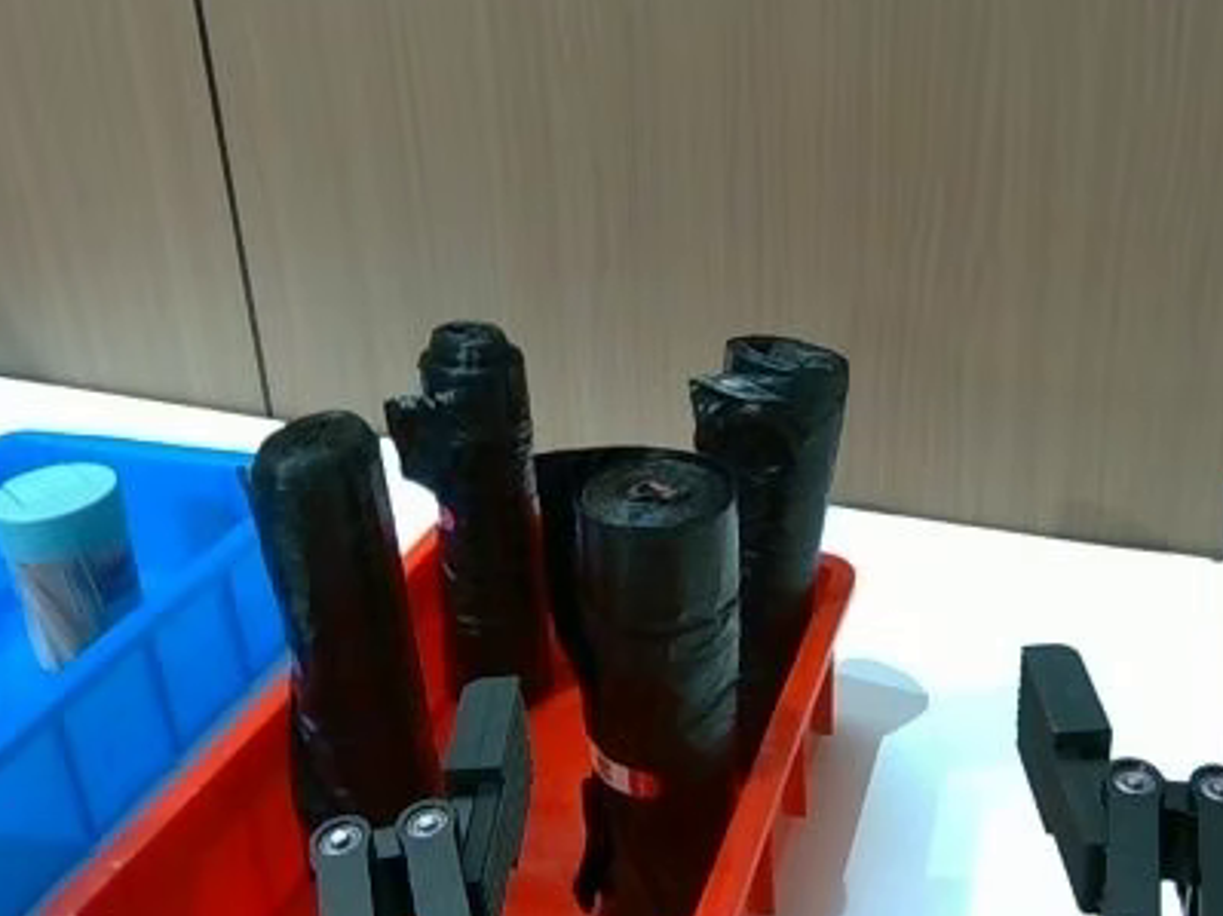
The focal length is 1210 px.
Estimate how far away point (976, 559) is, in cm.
60.7
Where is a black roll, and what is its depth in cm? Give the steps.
Pixel: (360, 724)
Opposite edges: (288, 627), (406, 610)
Apparent size = √((406 − 288)² + (627 − 610)²) = 119 px
Physical size ≈ 3.6 cm
Depth = focal length × physical size ÷ apparent size = 1210 × 3.6 ÷ 119 = 36.6 cm
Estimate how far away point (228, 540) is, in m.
0.493
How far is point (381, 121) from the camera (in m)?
0.661
